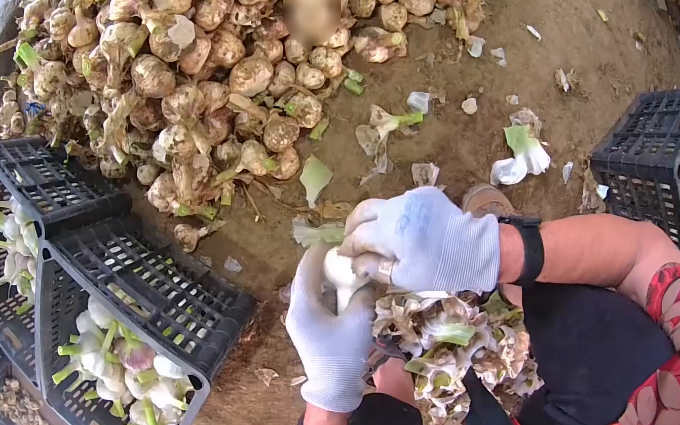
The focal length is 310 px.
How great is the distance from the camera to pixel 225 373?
0.53m

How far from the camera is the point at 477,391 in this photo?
0.36m

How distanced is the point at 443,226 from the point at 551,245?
10.5 centimetres

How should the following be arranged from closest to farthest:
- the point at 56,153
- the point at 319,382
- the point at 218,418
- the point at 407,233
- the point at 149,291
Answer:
the point at 407,233 < the point at 319,382 < the point at 149,291 < the point at 56,153 < the point at 218,418

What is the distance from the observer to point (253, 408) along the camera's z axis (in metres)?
0.55

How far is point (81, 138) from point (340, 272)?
50.3cm

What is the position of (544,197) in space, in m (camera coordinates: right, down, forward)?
(0.364, -0.029, 0.467)

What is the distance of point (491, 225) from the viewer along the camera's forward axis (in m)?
0.23

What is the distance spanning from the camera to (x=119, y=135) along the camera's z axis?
0.29 m

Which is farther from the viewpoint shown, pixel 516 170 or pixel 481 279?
pixel 516 170

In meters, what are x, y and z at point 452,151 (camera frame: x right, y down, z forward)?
(0.174, -0.096, 0.455)

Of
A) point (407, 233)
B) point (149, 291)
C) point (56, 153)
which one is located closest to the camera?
point (407, 233)

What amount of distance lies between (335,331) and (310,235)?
9.17 inches

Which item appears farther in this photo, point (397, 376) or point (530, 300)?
point (397, 376)

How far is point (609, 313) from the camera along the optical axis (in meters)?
0.17

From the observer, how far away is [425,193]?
0.24 m

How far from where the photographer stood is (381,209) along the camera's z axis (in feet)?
0.82

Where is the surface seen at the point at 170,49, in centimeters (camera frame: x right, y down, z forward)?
(-17.1, -17.0, 25.4)

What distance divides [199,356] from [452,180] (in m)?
0.43

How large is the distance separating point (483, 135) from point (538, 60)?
0.20m

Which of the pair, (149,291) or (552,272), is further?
(149,291)

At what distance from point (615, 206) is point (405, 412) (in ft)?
1.80

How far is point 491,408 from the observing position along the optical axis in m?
0.32
